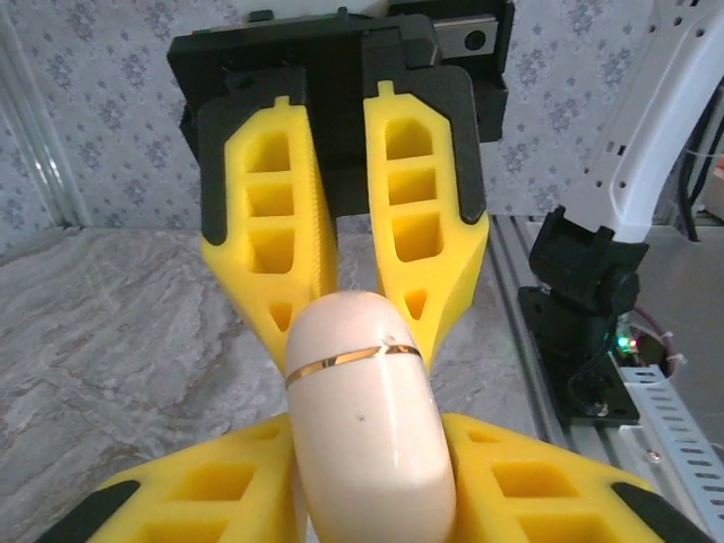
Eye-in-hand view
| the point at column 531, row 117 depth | 0.649 meters. |
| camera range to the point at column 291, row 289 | 0.093 meters. |
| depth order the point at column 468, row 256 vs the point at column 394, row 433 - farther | The point at column 468, row 256. |
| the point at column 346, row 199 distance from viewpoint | 0.157 meters. |
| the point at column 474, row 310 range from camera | 0.527 meters. |
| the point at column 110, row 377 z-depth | 0.445 meters. |
